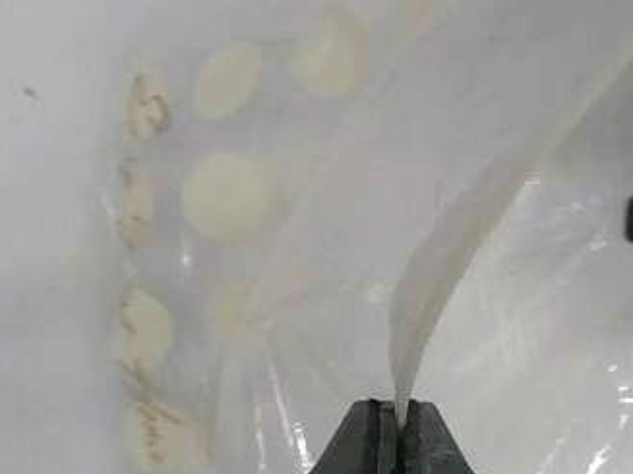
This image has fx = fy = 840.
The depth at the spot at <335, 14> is 0.367 m.
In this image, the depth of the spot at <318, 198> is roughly 0.363 m.
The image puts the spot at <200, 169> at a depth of 0.367 m.
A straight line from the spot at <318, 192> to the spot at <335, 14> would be 0.075 m long.
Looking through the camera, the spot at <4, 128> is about 0.376 m away.
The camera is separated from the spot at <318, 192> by 0.363 m.
